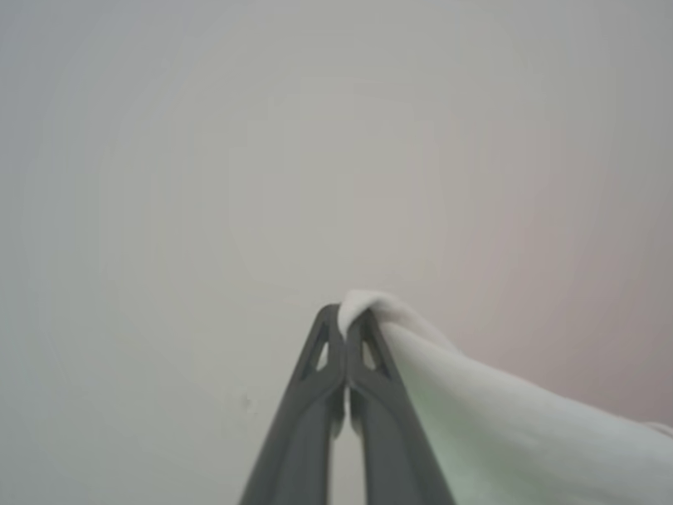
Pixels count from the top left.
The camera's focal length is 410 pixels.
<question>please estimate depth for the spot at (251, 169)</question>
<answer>Looks like 28.1 centimeters.</answer>
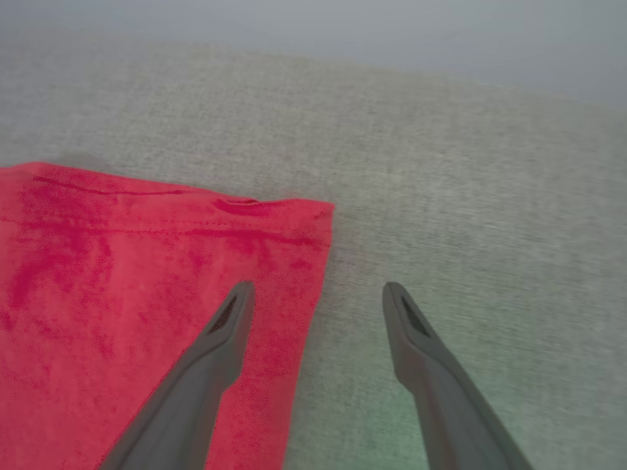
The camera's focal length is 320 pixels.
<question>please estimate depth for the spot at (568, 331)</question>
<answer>Looks like 13.5 centimeters.</answer>
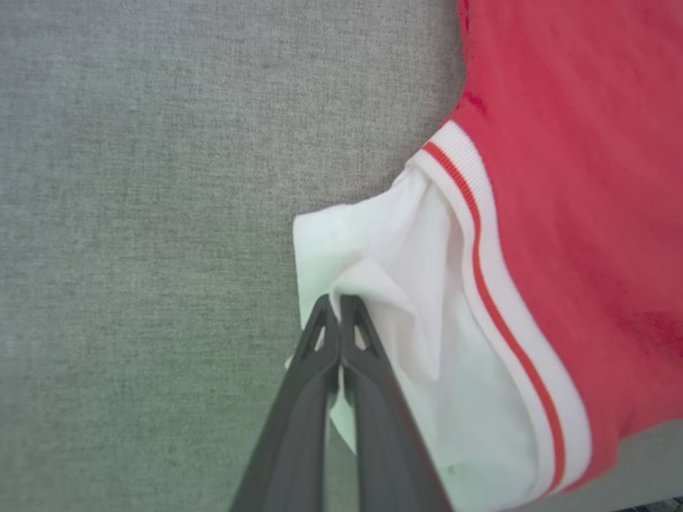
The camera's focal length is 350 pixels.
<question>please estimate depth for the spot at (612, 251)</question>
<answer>Looks like 13.4 centimeters.</answer>
